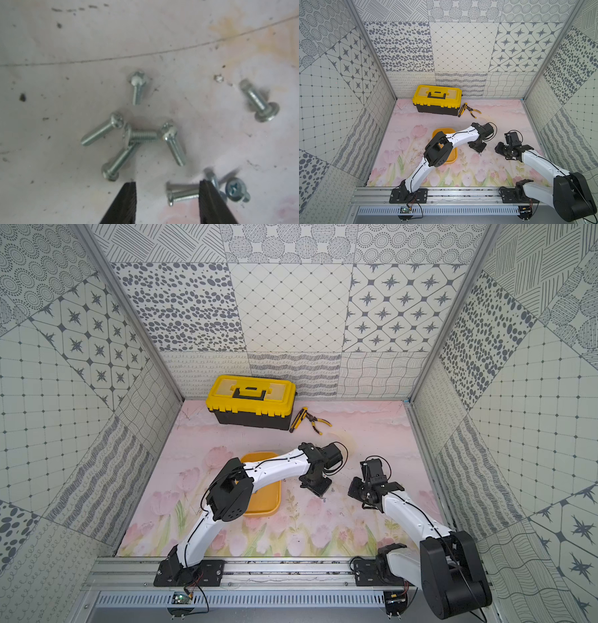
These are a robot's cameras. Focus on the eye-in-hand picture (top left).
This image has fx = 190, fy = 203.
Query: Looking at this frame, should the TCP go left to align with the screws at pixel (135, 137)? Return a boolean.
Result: true
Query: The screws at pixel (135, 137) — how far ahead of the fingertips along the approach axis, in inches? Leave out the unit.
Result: 0.3
